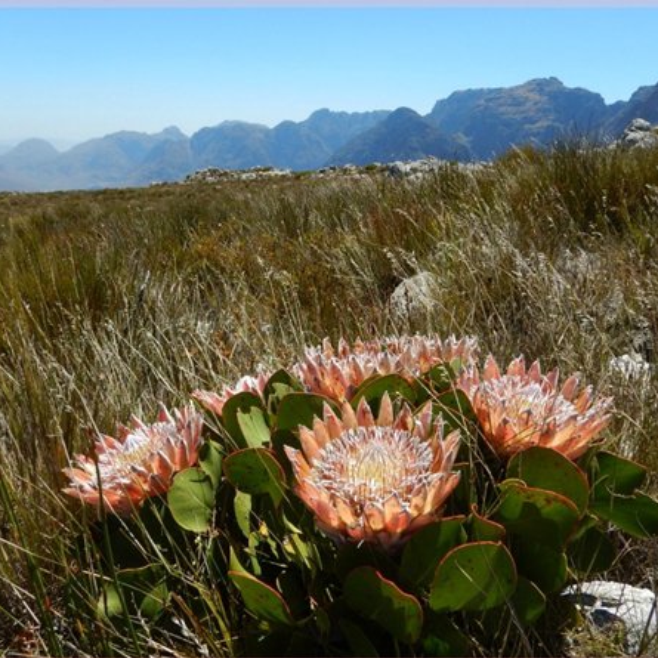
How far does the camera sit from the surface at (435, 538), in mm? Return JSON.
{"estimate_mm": 788}
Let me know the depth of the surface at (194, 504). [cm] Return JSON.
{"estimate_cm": 87.5}
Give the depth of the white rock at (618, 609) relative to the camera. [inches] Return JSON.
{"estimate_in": 35.5}
